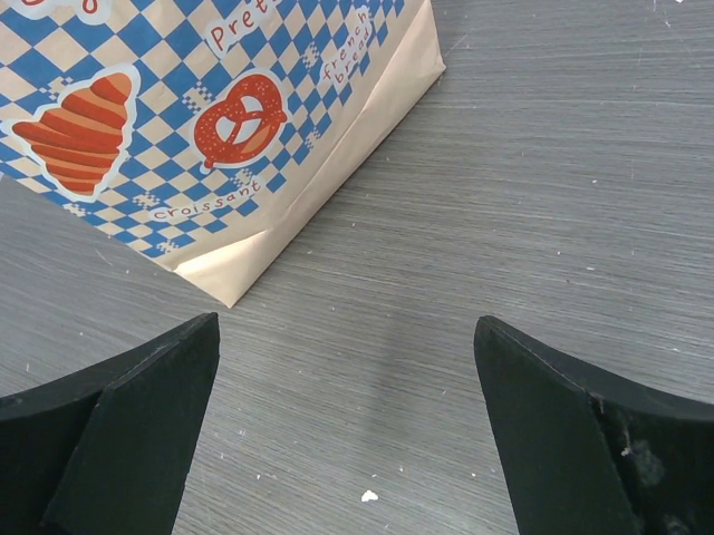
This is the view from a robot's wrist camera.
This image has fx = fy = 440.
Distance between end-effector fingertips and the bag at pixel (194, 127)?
Roughly 13.5 cm.
